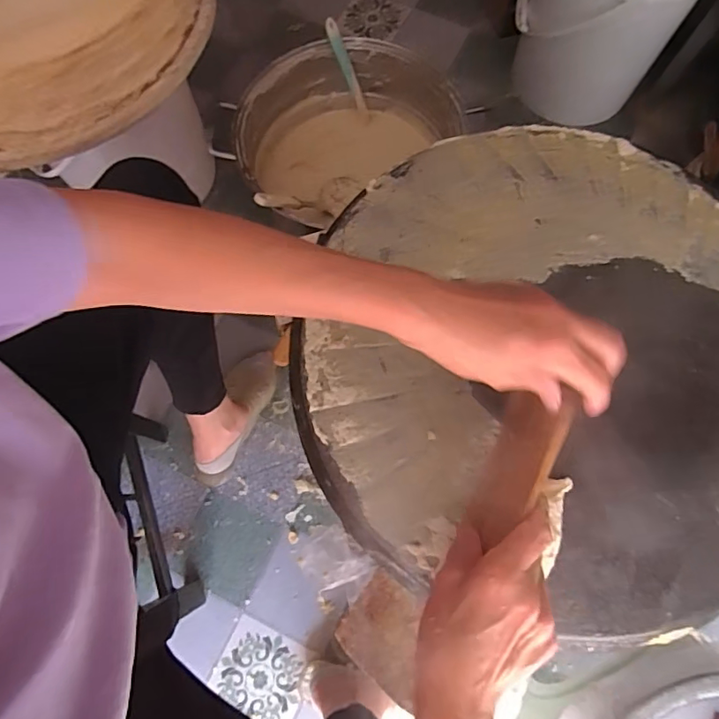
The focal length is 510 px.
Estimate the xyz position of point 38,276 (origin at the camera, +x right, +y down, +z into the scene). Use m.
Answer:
(-0.156, -0.041, 0.252)

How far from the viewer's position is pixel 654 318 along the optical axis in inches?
18.41

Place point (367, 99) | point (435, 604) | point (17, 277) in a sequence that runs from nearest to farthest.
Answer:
point (17, 277), point (435, 604), point (367, 99)

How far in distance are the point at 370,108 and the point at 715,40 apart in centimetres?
64.9

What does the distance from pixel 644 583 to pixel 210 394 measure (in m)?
0.570

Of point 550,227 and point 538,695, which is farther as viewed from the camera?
point 538,695

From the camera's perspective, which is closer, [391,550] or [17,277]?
[17,277]

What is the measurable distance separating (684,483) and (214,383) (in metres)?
0.577

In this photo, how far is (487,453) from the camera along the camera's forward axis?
0.444 metres

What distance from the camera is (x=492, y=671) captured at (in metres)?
0.303

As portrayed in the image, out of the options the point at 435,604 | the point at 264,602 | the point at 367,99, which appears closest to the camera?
the point at 435,604

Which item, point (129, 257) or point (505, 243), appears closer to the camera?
point (129, 257)

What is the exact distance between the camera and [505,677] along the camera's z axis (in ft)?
1.014

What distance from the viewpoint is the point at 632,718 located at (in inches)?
17.86

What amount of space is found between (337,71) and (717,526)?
0.909m

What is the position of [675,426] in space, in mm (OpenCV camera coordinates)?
(279, 58, 445)

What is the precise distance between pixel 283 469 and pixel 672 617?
0.606 m

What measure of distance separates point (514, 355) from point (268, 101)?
31.72 inches

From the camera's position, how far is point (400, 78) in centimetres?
92.2

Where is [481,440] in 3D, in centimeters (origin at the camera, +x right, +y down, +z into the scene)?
(10.7, 7.0, 44.5)

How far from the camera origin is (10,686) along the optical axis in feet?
0.703

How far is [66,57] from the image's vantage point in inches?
21.03

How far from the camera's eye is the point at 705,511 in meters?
0.430
